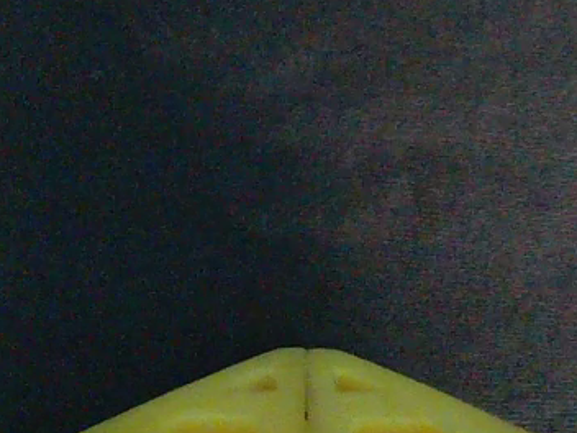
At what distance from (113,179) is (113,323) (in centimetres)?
2.2

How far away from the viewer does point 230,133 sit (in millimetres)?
95

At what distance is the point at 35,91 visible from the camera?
9.1cm

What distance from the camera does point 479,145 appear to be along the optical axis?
0.325ft

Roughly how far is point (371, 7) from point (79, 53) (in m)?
0.044

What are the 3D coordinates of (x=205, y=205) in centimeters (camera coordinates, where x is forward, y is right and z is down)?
(9.6, -1.2, -0.2)

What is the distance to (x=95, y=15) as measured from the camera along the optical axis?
0.297 ft

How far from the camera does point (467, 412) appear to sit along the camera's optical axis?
0.073 m

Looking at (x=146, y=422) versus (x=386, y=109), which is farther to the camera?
(x=386, y=109)

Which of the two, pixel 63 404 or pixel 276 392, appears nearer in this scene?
pixel 276 392

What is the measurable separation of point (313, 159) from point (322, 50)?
0.055ft

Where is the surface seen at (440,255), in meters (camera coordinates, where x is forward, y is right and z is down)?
(0.101, 0.024, 0.006)

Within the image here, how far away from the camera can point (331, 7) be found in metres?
0.094

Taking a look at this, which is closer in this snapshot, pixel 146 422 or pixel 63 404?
pixel 146 422

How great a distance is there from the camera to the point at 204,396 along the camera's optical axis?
3.05 inches

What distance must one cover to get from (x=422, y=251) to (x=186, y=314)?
38 mm

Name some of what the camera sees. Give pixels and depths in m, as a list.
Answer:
- dark fabric (464, 84): 0.097 m

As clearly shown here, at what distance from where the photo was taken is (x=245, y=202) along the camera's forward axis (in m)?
0.097
